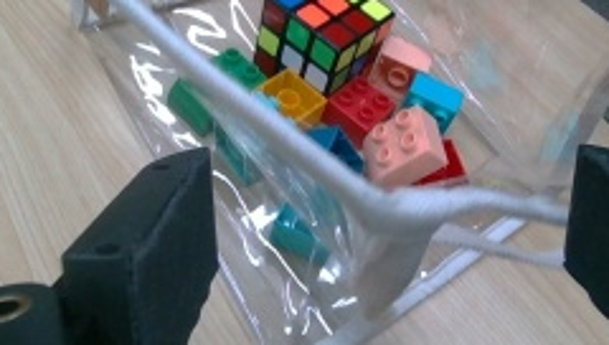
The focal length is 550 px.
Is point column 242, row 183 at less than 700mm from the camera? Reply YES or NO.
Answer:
YES
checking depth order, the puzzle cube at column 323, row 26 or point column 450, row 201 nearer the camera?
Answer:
point column 450, row 201
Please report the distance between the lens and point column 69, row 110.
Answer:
~306mm
